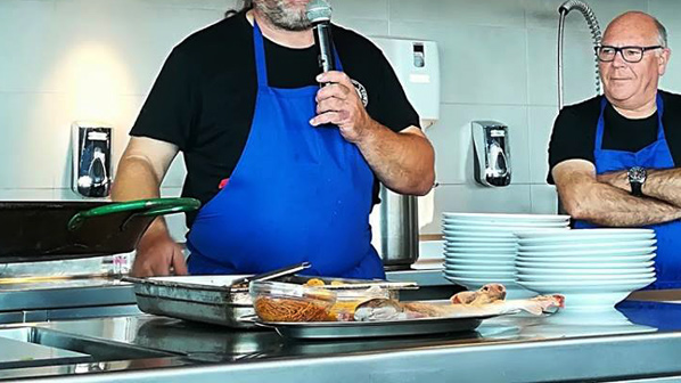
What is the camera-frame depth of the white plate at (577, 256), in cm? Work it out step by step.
Opposite edges: (515, 259), (655, 254)
Physical span across the view ≈ 18.6 cm
Apparent span = √((655 − 515)² + (259 − 254)²) = 140 px
Focal length ≈ 1280 px
Depth = focal length × physical span ÷ apparent span = 1280 × 18.6 ÷ 140 = 170.1 cm
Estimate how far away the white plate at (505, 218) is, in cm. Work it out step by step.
Opposite edges: (442, 217), (569, 221)
Physical span across the view ≈ 20.6 cm
Apparent span = √((569 − 442)² + (221 − 217)²) = 127 px
Depth = focal length × physical span ÷ apparent span = 1280 × 20.6 ÷ 127 = 207.6 cm
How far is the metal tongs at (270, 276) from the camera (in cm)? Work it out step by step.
Opposite edges: (230, 285), (310, 265)
Physical span across the view ≈ 10.2 cm
Apparent span = √((310 − 230)² + (285 − 265)²) = 82 px
Depth = focal length × physical span ÷ apparent span = 1280 × 10.2 ÷ 82 = 159.2 cm
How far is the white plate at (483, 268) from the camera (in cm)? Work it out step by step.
Opposite edges: (443, 269), (514, 269)
Physical span across the view ≈ 11.4 cm
Apparent span = 514 − 443 = 71 px
Depth = focal length × physical span ÷ apparent span = 1280 × 11.4 ÷ 71 = 205.5 cm
